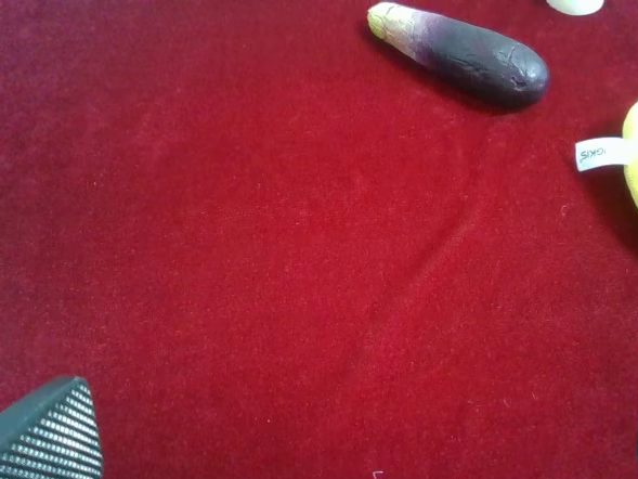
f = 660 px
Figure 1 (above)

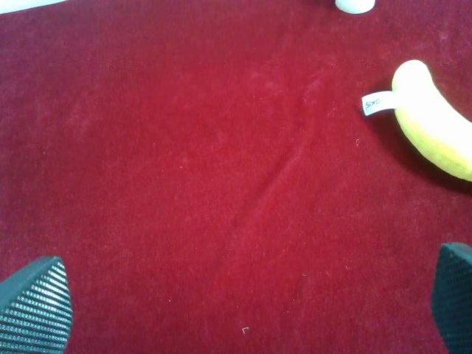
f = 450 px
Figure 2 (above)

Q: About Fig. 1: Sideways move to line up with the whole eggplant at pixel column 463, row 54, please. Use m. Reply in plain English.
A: 0.08 m right or so.
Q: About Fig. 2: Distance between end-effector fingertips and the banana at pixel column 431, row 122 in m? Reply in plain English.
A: 0.36 m, roughly.
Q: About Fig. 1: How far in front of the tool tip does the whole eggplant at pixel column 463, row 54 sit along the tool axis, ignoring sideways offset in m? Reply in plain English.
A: Something like 0.39 m.
